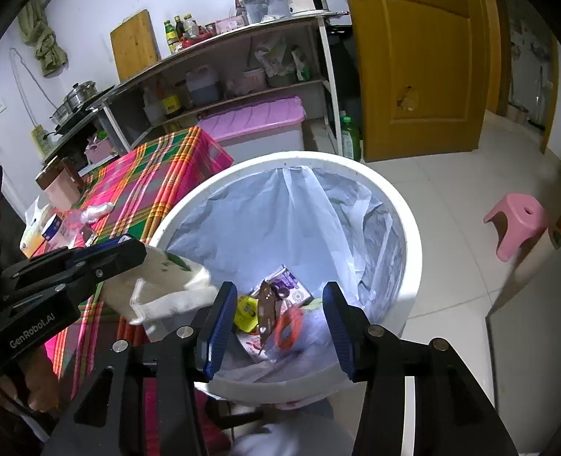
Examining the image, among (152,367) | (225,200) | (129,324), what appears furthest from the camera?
(225,200)

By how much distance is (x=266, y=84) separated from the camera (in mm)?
988

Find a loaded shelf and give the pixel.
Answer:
[242,31]

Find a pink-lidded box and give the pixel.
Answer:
[257, 120]

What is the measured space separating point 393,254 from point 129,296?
0.205m

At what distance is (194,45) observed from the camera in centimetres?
58.4

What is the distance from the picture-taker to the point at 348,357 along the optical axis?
0.069 m

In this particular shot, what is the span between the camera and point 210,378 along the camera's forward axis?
0.062 metres

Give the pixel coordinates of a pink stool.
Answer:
(515, 220)

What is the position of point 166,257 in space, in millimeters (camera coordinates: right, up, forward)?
(-82, -21, 148)

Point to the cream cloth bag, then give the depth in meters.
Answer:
(162, 282), 0.139 meters

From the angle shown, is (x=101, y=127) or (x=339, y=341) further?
(x=101, y=127)

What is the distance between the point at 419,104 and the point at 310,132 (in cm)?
71.7

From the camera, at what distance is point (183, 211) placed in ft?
0.769

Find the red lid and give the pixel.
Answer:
(289, 324)

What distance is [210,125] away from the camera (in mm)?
962

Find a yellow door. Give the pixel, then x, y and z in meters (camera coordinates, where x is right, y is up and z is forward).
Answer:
(419, 68), at (0.604, 0.694, 0.659)

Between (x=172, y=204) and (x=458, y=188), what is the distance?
1.136 meters

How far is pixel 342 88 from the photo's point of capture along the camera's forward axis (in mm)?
895

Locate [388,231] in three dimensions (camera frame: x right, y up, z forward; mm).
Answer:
(95, -2, 184)

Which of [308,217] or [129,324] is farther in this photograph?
[308,217]

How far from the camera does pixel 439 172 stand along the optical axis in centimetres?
90.3

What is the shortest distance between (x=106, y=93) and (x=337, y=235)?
1125mm
